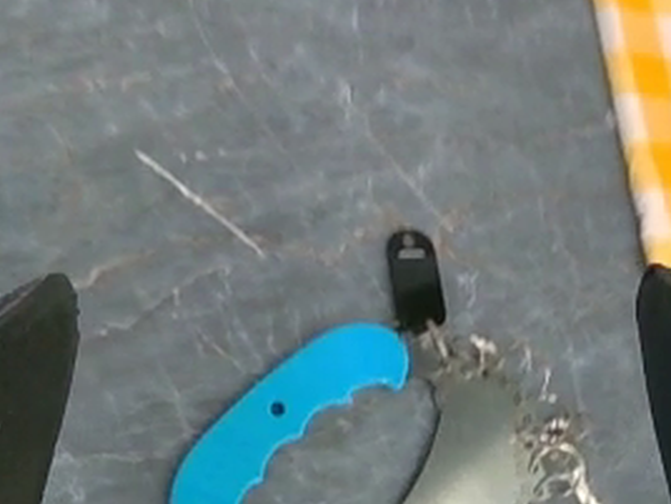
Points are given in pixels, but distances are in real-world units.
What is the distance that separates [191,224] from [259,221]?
0.094 ft

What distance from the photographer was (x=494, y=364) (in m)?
0.426

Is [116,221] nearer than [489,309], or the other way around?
[116,221]

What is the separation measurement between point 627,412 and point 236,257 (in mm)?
187

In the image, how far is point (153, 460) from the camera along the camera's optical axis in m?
0.371

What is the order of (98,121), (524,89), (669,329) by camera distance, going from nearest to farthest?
(669,329), (98,121), (524,89)

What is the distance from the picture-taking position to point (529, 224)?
455mm

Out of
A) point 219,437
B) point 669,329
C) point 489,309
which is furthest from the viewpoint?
point 489,309

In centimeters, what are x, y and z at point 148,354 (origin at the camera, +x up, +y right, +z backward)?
(-3.9, -7.1, -38.2)

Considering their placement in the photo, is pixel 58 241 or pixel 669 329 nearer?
pixel 669 329

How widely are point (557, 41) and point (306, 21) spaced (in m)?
0.135

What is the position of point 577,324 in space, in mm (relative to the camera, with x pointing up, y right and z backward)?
(-33, 109, -445)

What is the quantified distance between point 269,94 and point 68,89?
0.086 metres

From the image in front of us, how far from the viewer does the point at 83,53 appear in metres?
0.413

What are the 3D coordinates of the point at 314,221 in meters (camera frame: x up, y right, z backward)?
(0.013, -0.009, -0.421)

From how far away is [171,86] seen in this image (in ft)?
1.381

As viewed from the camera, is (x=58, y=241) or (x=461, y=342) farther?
(x=461, y=342)

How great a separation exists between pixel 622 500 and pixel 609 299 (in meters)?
0.090

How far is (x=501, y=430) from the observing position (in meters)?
0.417

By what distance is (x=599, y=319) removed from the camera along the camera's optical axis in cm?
45.0

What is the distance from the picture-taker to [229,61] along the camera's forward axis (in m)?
0.433

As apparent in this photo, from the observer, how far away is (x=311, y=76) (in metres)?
0.444
